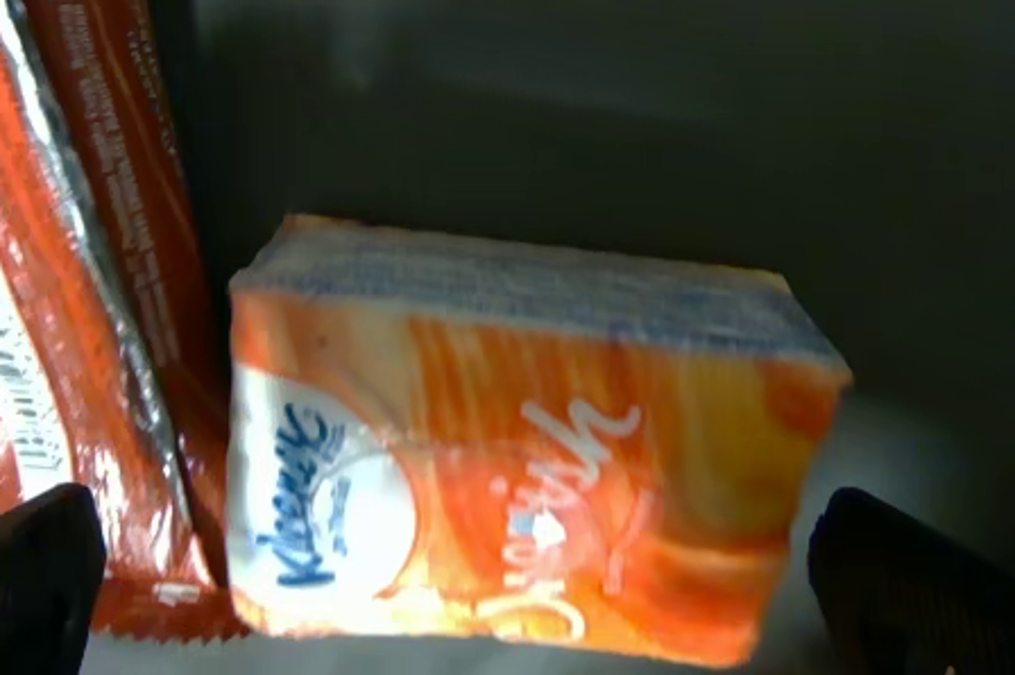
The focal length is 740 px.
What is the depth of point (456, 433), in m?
0.085
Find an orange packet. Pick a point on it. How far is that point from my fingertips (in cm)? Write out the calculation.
Where the fingertips would meet: at (443, 529), depth ≈ 9.5 cm
Orange packet: at (533, 415), depth ≈ 8.4 cm
Ahead = object depth − fingertip depth = 8.4 − 9.5 = -1.1 cm
Right of the fingertips ≈ 1.0 cm
Down from the fingertips ≈ -1.7 cm
Straight-line distance = √(ahead² + right² + down²) = √((-1.1)² + 1.0² + (-1.7)²) = 2.3 cm
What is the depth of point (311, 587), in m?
0.093
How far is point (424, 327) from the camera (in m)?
0.083
